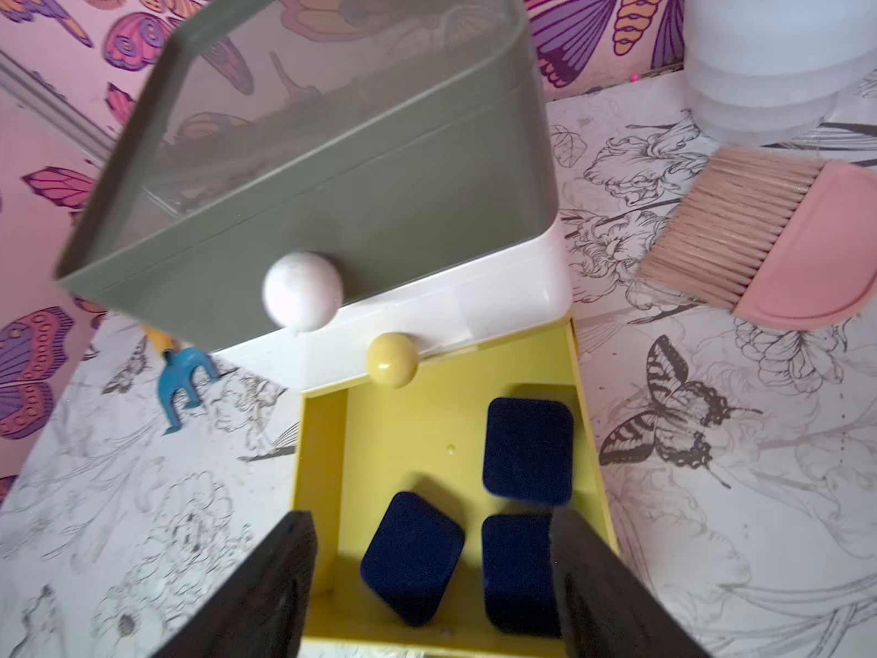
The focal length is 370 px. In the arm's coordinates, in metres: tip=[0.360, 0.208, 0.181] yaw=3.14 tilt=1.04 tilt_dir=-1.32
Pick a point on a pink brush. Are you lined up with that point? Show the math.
Pink brush: at (803, 245)
Spot straight below the gripper: (532, 545)
Offset right in the image ~ 0.187 m
Offset up in the image ~ 0.154 m
Image right, in the arm's axes = (cos(yaw), sin(yaw)) = (cos(3.14), sin(3.14)) = (-1.000, 0.002)
Image up, in the arm's axes = (-sin(yaw), cos(yaw)) = (-0.002, -1.000)
Move = offset right * image right + offset up * image up = 0.187 * (-1.000, 0.002) + 0.154 * (-0.002, -1.000) = (-0.187, -0.154) m
Target = tip + move = (0.360, 0.208) + (-0.187, -0.154) = (0.173, 0.054) m
Length of the move = sqrt((-0.187)**2 + (-0.154)**2) = 0.242 m
Lined up (within 0.02 m)? 0.242 >= 0.02, so no
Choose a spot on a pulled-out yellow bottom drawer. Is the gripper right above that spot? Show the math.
Pulled-out yellow bottom drawer: at (403, 438)
Spot straight below the gripper: (532, 545)
Offset right in the image ~ -0.097 m
Offset up in the image ~ 0.070 m
Image right, in the arm's axes = (cos(yaw), sin(yaw)) = (cos(3.14), sin(3.14)) = (-1.000, 0.002)
Image up, in the arm's axes = (-sin(yaw), cos(yaw)) = (-0.002, -1.000)
Move = offset right * image right + offset up * image up = -0.097 * (-1.000, 0.002) + 0.070 * (-0.002, -1.000) = (0.097, -0.070) m
Target = tip + move = (0.360, 0.208) + (0.097, -0.070) = (0.457, 0.138) m
Length of the move = sqrt(0.097**2 + (-0.070)**2) = 0.120 m
Lined up (within 0.02 m)? 0.120 >= 0.02, so no
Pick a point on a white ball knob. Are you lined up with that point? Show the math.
White ball knob: at (302, 289)
Spot straight below the gripper: (532, 545)
Offset right in the image ~ -0.045 m
Offset up in the image ~ 0.072 m
Image right, in the arm's axes = (cos(yaw), sin(yaw)) = (cos(3.14), sin(3.14)) = (-1.000, 0.002)
Image up, in the arm's axes = (-sin(yaw), cos(yaw)) = (-0.002, -1.000)
Move = offset right * image right + offset up * image up = -0.045 * (-1.000, 0.002) + 0.072 * (-0.002, -1.000) = (0.045, -0.072) m
Target = tip + move = (0.360, 0.208) + (0.045, -0.072) = (0.405, 0.136) m
Length of the move = sqrt(0.045**2 + (-0.072)**2) = 0.085 m
Lined up (within 0.02 m)? 0.085 >= 0.02, so no
